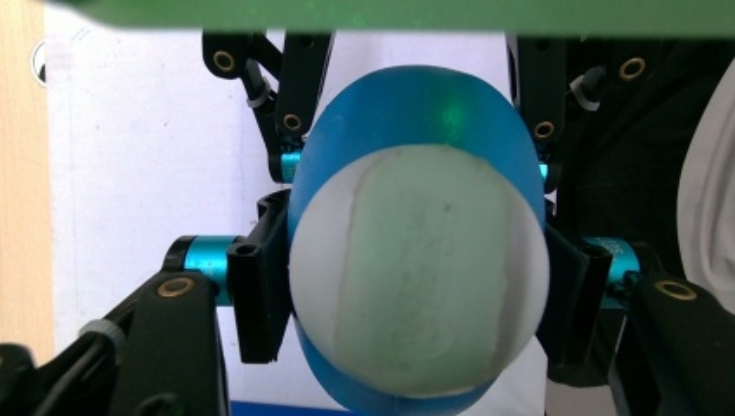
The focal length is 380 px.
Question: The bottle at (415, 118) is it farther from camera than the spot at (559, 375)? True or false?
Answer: false

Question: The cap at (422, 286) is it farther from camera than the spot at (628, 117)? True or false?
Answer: false

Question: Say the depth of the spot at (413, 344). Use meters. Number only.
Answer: 0.066

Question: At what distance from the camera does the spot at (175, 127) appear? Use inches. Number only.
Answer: 14.6

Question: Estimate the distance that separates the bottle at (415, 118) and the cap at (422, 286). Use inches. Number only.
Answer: 1.2

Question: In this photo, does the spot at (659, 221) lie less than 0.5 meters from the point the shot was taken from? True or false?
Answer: true

